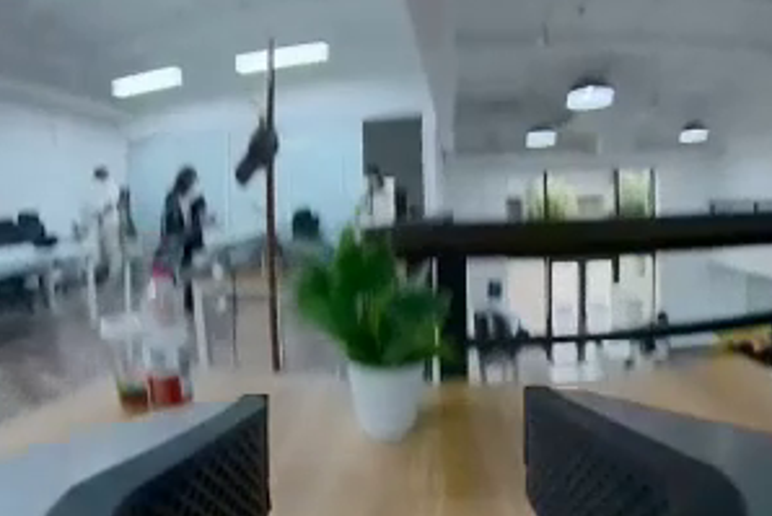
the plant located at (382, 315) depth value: 46.6 centimetres.
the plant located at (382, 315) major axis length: 19.6 centimetres.
